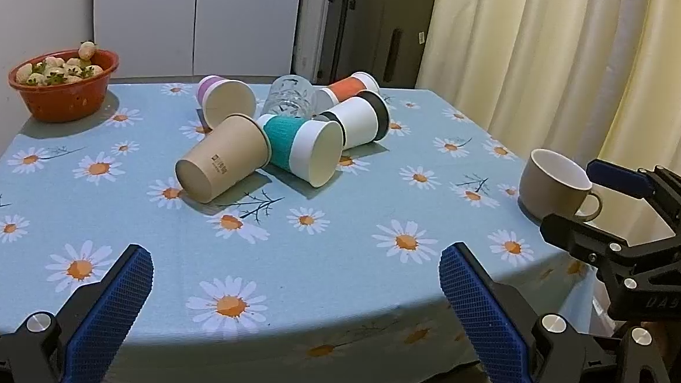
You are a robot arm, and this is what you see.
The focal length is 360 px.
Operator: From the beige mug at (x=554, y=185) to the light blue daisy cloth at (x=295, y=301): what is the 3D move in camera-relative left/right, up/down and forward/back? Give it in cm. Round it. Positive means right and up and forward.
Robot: -31, -8, -9
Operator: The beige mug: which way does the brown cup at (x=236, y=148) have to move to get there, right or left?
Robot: right
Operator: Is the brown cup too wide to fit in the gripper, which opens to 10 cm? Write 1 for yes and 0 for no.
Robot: 0
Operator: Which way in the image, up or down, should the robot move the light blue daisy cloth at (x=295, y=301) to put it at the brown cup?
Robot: up
